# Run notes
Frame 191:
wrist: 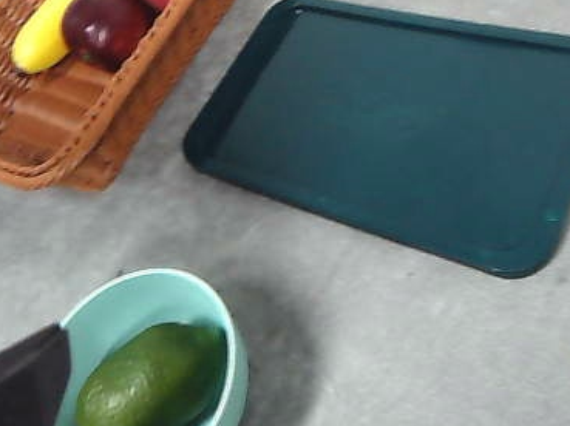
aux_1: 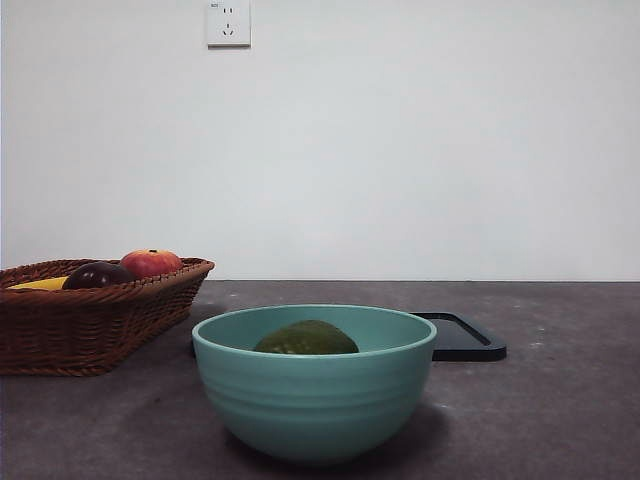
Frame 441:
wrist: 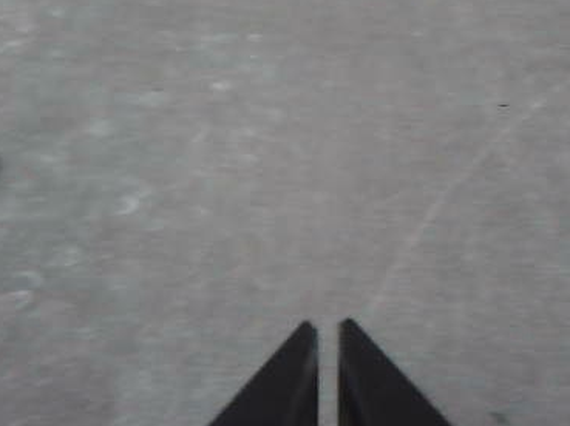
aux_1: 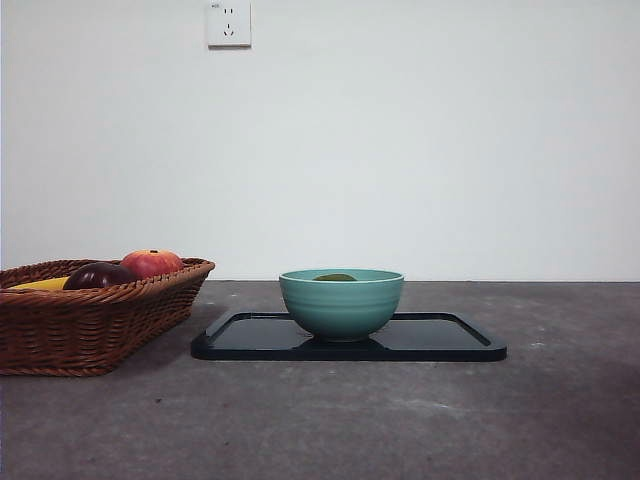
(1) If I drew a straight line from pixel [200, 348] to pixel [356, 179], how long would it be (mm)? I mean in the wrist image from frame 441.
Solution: 143
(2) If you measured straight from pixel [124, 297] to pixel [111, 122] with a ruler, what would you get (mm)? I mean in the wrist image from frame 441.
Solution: 153
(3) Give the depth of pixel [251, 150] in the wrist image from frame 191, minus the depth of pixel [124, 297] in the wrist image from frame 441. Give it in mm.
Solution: 177
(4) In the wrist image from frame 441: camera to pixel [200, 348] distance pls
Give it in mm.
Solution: 281
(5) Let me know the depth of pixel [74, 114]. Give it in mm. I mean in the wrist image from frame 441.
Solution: 426
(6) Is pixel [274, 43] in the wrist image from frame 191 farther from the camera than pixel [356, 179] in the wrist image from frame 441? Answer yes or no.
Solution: yes
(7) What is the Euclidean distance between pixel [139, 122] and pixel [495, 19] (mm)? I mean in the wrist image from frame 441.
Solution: 338
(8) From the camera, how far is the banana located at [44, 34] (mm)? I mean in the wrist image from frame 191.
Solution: 552
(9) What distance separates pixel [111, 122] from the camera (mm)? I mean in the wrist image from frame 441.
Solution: 421
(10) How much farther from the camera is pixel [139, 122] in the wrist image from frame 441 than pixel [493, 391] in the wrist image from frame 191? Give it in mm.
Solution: 76
